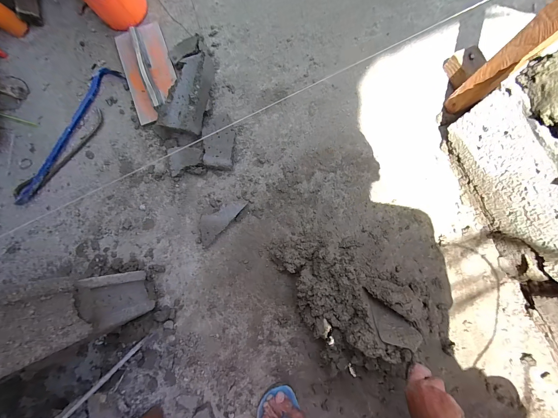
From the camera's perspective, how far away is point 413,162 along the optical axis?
64.0 cm

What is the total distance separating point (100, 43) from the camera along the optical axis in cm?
78.5

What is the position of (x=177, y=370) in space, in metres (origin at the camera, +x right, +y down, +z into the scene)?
(-0.243, 0.388, 0.609)

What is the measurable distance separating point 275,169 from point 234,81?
286mm

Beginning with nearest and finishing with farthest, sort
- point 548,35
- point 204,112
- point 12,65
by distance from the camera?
point 548,35 → point 204,112 → point 12,65

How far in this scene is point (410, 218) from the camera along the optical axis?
620 millimetres

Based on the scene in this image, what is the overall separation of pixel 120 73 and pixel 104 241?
48.6cm

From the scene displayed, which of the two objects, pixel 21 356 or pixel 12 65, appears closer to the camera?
pixel 21 356

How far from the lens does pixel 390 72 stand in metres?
0.688

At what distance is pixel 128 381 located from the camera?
1.979ft

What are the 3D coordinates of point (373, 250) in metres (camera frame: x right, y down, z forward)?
(0.229, 0.100, 0.614)

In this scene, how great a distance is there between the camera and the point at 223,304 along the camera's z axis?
62.6 cm

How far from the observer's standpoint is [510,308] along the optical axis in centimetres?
57.6

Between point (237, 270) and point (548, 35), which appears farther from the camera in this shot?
point (237, 270)

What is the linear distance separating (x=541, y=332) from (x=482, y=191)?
1.079 feet

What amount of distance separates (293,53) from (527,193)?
0.636 meters

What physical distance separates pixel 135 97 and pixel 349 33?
63.1cm

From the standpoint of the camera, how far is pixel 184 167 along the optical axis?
0.669 meters

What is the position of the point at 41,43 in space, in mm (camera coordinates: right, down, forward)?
(-760, -530, 811)

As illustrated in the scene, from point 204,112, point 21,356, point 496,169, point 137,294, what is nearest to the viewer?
point 21,356

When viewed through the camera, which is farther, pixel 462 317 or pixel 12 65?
pixel 12 65

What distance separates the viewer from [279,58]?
0.713 m

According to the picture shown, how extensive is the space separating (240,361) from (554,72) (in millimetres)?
784
